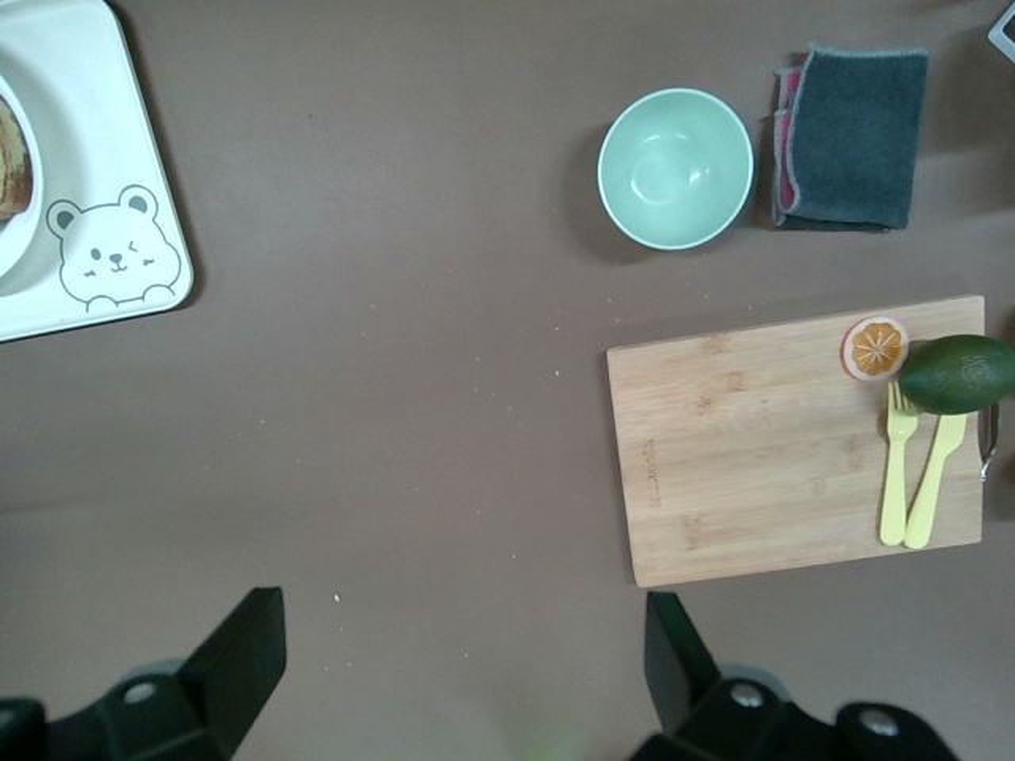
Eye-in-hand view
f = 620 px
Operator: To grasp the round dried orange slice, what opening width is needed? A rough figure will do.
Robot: 2 inches.
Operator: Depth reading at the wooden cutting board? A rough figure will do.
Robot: 22 inches.
